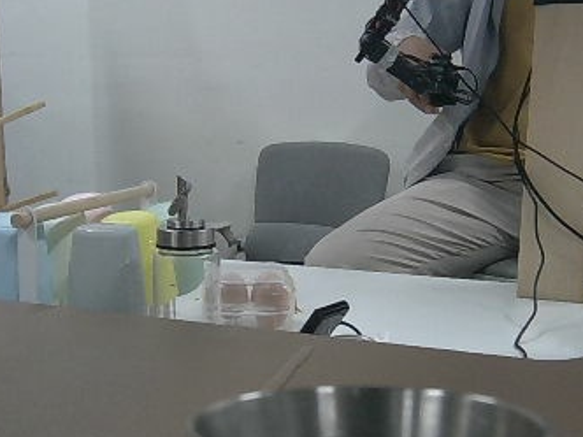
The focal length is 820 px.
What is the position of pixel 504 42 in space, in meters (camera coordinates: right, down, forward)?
(0.393, -0.322, 1.527)

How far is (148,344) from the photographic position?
0.576 m

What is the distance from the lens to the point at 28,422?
44.1 cm

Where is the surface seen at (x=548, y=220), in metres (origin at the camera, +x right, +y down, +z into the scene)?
(0.351, 0.003, 1.118)

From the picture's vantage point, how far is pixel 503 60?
5.036 feet

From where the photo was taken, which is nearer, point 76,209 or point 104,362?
point 104,362

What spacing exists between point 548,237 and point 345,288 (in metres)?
0.291

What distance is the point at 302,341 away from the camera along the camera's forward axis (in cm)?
59.1

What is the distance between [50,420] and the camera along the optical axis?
444 mm

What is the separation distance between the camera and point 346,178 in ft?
7.853

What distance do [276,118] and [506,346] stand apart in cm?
175.0

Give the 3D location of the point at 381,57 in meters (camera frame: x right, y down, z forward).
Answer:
(0.155, -0.277, 1.424)

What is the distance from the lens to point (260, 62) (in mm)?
2581

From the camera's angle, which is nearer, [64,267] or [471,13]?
[64,267]

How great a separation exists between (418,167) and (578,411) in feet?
3.844

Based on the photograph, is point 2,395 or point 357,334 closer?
point 2,395

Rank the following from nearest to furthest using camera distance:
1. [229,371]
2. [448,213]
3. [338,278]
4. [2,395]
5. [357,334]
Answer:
[2,395] < [229,371] < [357,334] < [338,278] < [448,213]

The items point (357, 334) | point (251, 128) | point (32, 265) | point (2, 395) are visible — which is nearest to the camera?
point (2, 395)

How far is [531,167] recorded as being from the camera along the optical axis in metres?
1.116

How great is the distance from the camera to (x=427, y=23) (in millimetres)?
1576

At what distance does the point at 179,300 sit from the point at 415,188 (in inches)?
34.91

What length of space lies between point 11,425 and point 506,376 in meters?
0.304

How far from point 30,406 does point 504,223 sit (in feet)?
3.775
